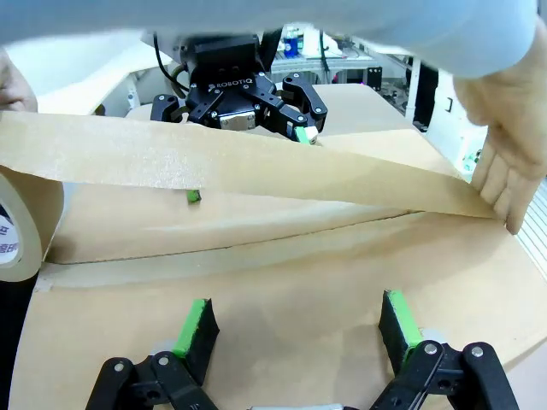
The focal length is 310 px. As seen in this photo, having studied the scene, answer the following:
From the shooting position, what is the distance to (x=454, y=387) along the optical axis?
0.264 ft

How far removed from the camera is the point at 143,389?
0.09m

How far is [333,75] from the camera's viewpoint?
1.19m

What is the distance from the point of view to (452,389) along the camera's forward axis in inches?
3.18

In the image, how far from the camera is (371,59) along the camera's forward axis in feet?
3.52

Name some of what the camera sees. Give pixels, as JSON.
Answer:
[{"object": "tape roll", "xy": [19, 224]}]
